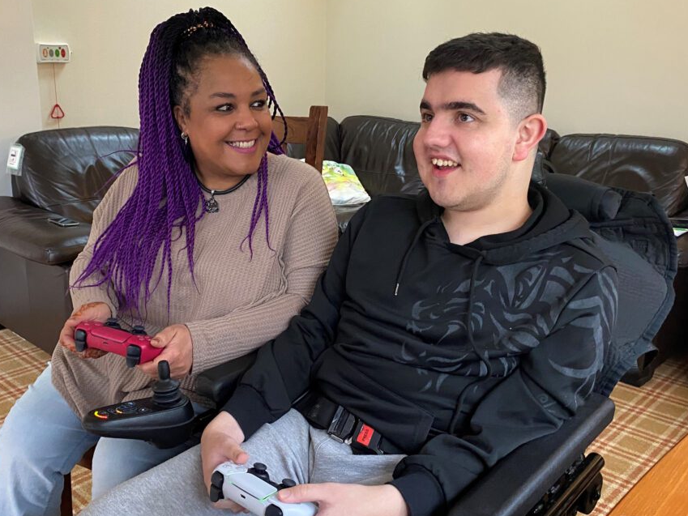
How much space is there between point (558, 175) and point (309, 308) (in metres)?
0.58

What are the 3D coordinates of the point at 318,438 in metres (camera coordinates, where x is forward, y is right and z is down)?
(1.23, -0.05, 0.33)

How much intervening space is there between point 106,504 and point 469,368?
65cm

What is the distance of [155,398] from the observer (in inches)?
46.7

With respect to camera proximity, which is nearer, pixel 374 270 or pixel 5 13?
pixel 374 270

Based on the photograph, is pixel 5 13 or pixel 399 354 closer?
pixel 399 354

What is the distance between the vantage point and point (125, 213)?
1.51 meters

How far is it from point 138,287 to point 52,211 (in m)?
1.92

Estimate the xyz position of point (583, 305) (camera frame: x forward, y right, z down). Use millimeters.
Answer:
(1103, 387, 77)

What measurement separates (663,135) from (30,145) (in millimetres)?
3023

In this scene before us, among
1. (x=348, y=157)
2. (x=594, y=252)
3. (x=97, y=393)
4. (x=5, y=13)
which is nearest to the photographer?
(x=594, y=252)

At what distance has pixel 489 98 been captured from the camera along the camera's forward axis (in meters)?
1.18

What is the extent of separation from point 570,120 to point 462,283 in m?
2.79

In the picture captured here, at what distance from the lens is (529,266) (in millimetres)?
1158

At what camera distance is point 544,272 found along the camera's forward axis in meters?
1.15

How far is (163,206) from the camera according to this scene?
150cm

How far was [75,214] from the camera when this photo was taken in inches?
127

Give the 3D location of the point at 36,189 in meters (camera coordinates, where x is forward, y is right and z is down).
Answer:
(3.13, -1.43, -0.32)

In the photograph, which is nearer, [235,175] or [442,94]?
[442,94]

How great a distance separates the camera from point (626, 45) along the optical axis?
11.2 ft

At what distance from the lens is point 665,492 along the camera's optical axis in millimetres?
1037

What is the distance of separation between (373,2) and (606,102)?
5.64ft

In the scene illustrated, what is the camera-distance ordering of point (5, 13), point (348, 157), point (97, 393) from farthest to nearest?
1. point (348, 157)
2. point (5, 13)
3. point (97, 393)
